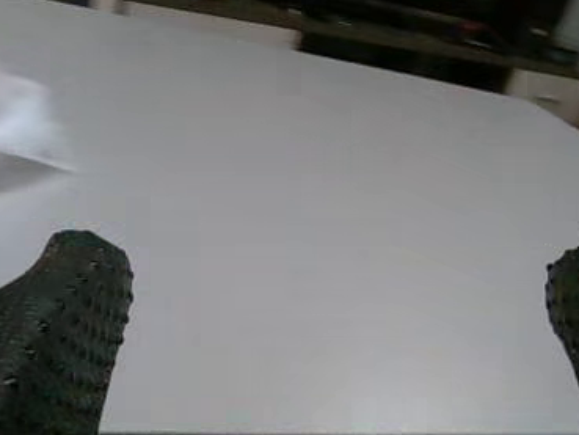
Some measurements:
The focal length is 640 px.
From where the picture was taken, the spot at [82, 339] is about 0.08 m away.
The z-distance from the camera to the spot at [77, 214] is 0.31 m.
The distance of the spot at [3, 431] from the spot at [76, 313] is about 0.02 m.
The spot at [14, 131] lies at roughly 0.32 m from the camera.
